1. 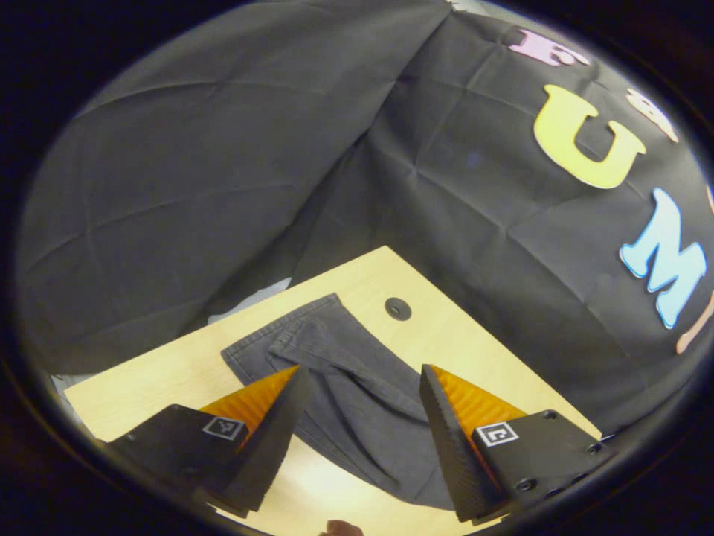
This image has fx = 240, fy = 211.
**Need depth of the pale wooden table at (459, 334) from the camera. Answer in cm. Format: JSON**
{"value_cm": 49.4}

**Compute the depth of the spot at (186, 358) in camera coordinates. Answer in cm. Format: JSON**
{"value_cm": 26.4}

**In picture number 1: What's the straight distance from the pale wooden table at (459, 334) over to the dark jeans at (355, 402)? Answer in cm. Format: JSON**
{"value_cm": 31.7}

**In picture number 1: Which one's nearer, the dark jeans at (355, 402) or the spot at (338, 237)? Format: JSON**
{"value": "dark jeans at (355, 402)"}

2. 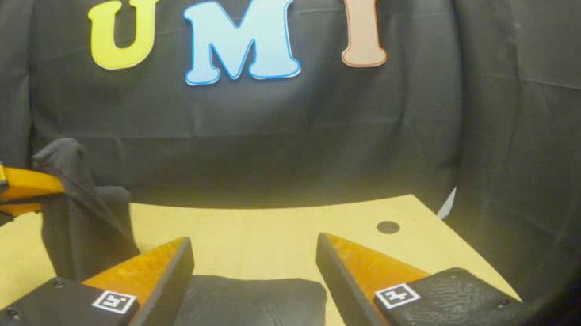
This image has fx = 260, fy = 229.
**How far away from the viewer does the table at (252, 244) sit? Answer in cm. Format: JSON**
{"value_cm": 51.9}

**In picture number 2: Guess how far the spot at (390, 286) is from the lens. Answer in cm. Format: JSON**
{"value_cm": 9.2}

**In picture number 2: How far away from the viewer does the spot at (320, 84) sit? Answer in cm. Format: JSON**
{"value_cm": 73.2}

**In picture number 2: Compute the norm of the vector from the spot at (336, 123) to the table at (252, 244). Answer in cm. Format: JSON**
{"value_cm": 48.4}

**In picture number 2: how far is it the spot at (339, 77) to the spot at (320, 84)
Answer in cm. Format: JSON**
{"value_cm": 7.0}

